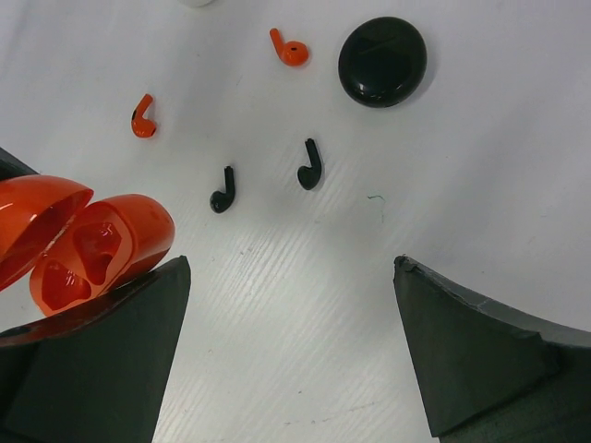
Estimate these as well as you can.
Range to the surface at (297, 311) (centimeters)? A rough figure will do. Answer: 24 cm.
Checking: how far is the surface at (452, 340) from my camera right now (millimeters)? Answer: 95 mm.
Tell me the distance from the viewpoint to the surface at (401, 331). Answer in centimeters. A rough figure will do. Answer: 21 cm.
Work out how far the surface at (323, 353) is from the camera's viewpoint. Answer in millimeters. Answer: 231 mm.
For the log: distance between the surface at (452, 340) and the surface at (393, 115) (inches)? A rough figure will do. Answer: 6 in.
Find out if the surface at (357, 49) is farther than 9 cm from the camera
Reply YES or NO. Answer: YES.
